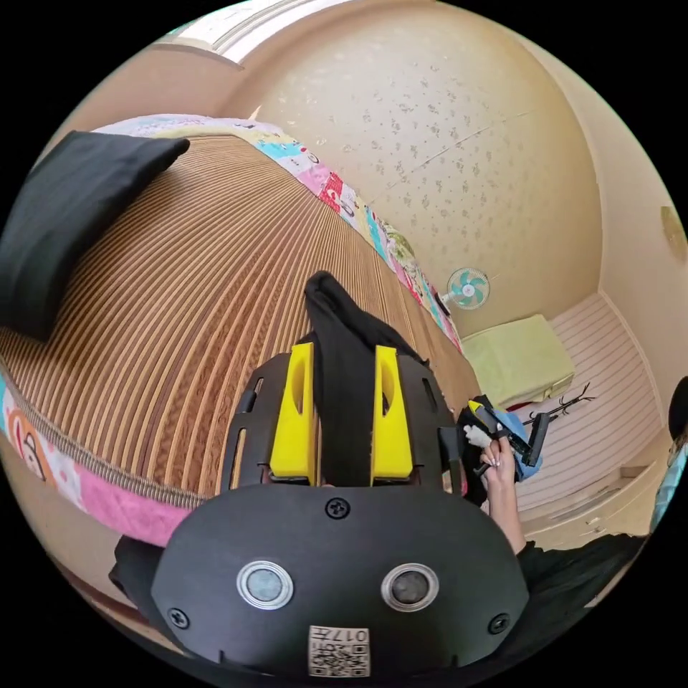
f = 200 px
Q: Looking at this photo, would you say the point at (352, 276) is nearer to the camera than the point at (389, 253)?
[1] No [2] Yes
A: 2
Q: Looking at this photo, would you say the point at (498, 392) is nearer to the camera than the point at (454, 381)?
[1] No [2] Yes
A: 1
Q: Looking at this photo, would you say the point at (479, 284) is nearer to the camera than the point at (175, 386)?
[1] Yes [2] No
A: 2
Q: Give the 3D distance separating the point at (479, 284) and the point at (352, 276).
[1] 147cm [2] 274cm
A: 1
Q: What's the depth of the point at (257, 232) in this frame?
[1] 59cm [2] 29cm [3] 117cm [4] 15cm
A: 2
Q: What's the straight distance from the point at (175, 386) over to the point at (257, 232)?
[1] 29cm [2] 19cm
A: 1
